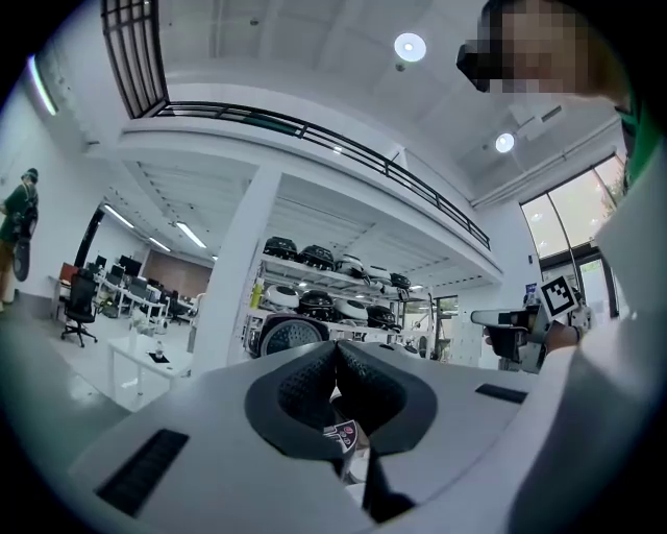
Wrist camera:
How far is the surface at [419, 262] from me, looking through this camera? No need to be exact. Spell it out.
eleven feet

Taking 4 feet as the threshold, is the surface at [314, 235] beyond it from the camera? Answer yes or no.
yes

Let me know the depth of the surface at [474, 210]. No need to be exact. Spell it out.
thirteen feet

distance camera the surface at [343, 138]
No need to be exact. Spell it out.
seven feet

